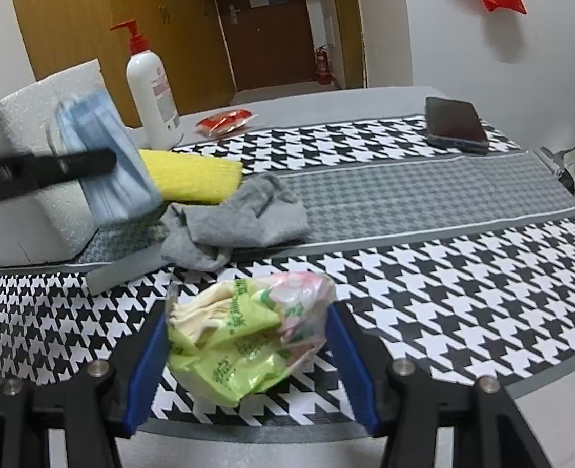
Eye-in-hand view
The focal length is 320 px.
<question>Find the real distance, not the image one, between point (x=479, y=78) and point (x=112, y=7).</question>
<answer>169.4 cm</answer>
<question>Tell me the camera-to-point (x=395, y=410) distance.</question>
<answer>6.7 cm</answer>
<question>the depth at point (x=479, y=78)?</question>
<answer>109.6 cm</answer>
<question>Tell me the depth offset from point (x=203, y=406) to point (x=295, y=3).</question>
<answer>276.6 cm</answer>
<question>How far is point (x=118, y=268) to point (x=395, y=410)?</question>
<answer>21.1 cm</answer>
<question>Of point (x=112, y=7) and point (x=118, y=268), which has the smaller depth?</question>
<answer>Point (x=118, y=268)</answer>
